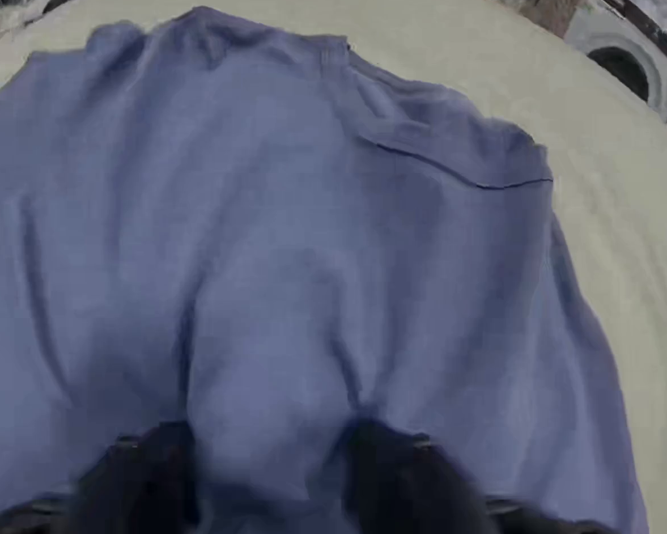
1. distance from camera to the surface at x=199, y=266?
Estimated at 0.143 m.
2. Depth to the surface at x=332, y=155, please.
It's about 0.188 m away.
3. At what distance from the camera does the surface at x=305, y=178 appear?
I'd estimate 0.177 m.
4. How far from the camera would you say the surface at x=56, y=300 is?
0.122 m, roughly.
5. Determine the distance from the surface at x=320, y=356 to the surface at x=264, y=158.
0.113 m or so.
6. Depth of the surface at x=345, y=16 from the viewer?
0.249 m.
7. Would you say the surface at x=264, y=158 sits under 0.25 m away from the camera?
yes
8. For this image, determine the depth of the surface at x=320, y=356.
0.143 m.
